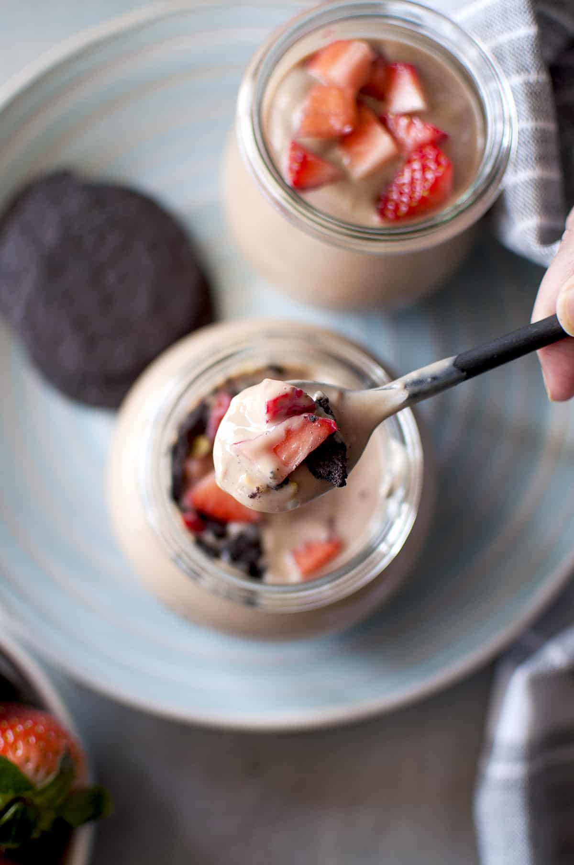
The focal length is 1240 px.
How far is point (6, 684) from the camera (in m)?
0.35
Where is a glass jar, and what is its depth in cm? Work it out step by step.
Position in the image: (163, 520)
Edge pixels: (150, 367), (363, 616)
Span in the image = √((363 - 150)² + (616 - 367)²) = 328 px
Actual span ≈ 8.5 cm
Depth = focal length · actual span / span in the image = 1240 · 8.5 / 328 = 32.1 cm
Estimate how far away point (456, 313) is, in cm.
37.7
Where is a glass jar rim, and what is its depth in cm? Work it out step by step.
Position in the image: (167, 507)
Edge pixels: (174, 375), (358, 587)
Span in the image = √((358 - 174)² + (587 - 375)²) = 281 px
Actual span ≈ 7.1 cm
Depth = focal length · actual span / span in the image = 1240 · 7.1 / 281 = 31.3 cm
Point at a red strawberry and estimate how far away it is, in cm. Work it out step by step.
Position in the image: (417, 185)
Edge pixels: (383, 220), (446, 156)
Span in the image = √((446 - 383)² + (220 - 156)²) = 90 px
Actual span ≈ 2.3 cm
Depth = focal length · actual span / span in the image = 1240 · 2.3 / 90 = 31.7 cm
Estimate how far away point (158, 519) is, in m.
0.31
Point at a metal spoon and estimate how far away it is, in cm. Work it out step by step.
Position in the image: (417, 387)
Edge pixels: (291, 504), (557, 320)
Span in the image = √((557 - 291)² + (504 - 320)²) = 323 px
Actual span ≈ 7.2 cm
Depth = focal length · actual span / span in the image = 1240 · 7.2 / 323 = 27.6 cm
